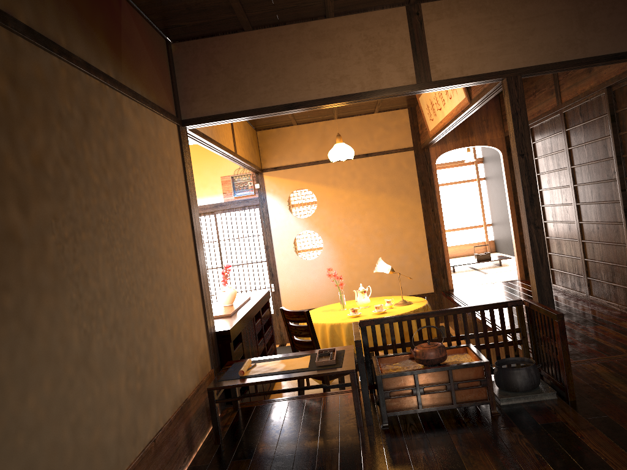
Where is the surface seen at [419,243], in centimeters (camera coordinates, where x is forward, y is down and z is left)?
(758, 34, -148)

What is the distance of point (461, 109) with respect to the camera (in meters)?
4.95

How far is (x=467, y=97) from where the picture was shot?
4.65m

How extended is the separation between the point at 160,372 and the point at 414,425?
4.69 ft

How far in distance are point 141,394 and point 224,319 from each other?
6.33 feet

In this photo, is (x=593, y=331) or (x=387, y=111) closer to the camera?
(x=593, y=331)

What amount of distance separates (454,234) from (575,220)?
1033 centimetres

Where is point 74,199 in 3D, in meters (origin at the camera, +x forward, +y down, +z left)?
(2.12, -0.08, 0.93)

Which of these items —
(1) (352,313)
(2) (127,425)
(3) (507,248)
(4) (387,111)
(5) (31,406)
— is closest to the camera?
(5) (31,406)

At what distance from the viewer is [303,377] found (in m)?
3.15

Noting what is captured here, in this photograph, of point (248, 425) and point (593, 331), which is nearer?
point (248, 425)

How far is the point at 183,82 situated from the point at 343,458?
8.64 feet

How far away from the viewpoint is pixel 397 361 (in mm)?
3452

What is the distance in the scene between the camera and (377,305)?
5.25m

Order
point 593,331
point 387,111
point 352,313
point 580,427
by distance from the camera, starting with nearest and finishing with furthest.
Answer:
point 580,427, point 593,331, point 352,313, point 387,111

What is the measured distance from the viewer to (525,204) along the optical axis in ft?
12.1

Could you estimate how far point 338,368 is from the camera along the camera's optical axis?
320 centimetres

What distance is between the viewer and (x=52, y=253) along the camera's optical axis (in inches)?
75.1

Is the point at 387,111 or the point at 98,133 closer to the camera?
the point at 98,133

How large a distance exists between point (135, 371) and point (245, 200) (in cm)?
532

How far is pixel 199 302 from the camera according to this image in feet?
12.0

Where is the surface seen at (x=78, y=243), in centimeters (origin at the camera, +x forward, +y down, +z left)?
(210, 10, 91)

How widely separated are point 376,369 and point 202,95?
2185 millimetres
